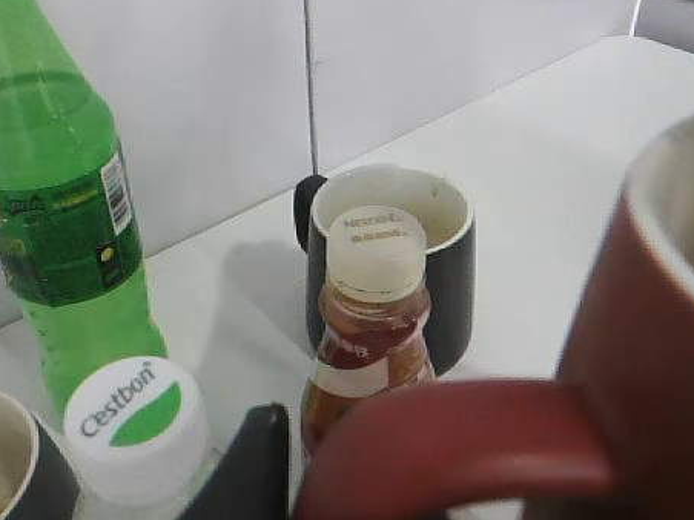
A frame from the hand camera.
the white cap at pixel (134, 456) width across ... 3 centimeters.
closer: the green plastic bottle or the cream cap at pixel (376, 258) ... The cream cap.
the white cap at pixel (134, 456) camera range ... 17 centimeters.
